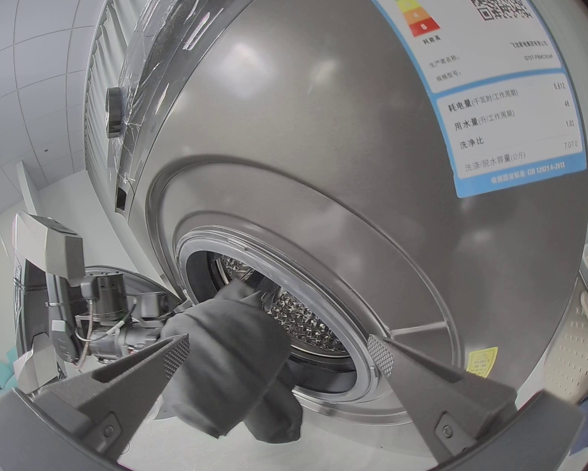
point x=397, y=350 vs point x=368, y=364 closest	point x=397, y=350
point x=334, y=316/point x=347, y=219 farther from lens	point x=334, y=316
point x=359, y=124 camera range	6.7cm
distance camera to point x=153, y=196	19.5cm
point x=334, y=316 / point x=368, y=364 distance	6.4cm
